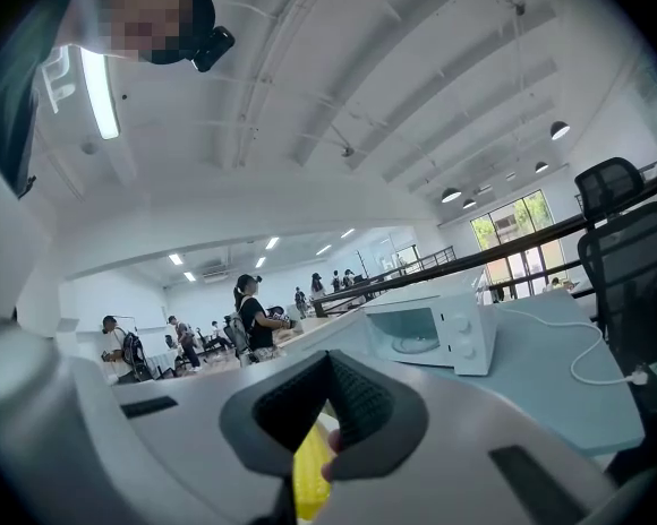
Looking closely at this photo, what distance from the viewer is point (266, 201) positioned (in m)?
2.71

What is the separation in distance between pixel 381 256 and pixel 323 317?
339.7 centimetres

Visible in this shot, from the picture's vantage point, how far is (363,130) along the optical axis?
2.95 m

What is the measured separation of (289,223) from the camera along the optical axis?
2.82 meters

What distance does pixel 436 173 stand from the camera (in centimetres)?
449.2

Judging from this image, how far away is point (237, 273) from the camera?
232.62 inches

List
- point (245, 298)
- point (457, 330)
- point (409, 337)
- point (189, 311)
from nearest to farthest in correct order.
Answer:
point (457, 330)
point (409, 337)
point (245, 298)
point (189, 311)

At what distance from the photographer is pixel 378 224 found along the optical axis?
430.2 centimetres

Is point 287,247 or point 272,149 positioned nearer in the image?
point 272,149

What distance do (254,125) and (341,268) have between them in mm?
4225

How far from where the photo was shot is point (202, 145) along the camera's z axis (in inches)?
75.48

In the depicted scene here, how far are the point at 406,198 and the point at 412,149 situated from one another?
68.01 inches

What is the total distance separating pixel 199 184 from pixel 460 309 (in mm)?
3198

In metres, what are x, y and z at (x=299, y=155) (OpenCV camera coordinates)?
(-0.581, -2.152, 3.107)

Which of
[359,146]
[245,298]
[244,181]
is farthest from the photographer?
[359,146]

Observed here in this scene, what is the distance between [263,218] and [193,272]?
442.5 centimetres

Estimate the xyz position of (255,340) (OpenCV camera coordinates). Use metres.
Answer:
(-0.760, 0.802, 1.603)

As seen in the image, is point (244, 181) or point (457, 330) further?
point (244, 181)

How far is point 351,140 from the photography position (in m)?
3.16

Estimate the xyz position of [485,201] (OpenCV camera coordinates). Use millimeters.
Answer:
(5323, -2105, 4426)

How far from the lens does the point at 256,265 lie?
5.61 meters

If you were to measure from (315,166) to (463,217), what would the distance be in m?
5.13

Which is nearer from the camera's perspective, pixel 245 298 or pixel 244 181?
pixel 245 298
